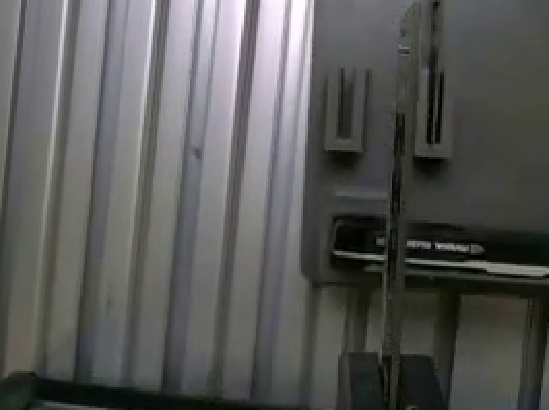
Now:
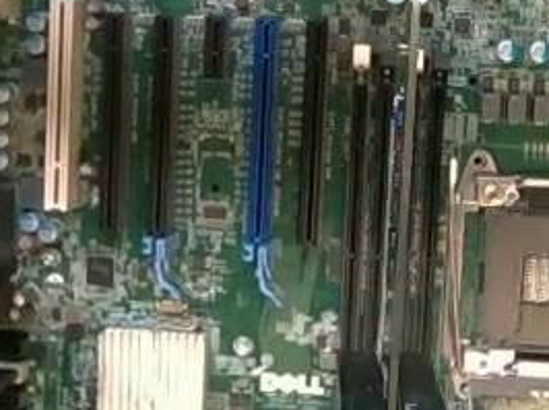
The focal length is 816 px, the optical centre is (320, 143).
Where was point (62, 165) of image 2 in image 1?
out of view
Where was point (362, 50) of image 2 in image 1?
out of view
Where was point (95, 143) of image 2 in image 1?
out of view
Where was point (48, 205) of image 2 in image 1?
out of view
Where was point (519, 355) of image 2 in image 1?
out of view
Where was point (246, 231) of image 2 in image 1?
out of view
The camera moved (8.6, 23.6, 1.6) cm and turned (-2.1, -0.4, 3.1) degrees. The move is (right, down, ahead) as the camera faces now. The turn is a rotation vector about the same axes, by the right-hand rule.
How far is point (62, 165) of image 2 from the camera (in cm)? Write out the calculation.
Match in image 1: out of view, so can't triangulate
Estimated depth: about 32.4 cm
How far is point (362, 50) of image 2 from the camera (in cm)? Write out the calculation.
Match in image 1: out of view, so can't triangulate
Estimated depth: about 31.1 cm
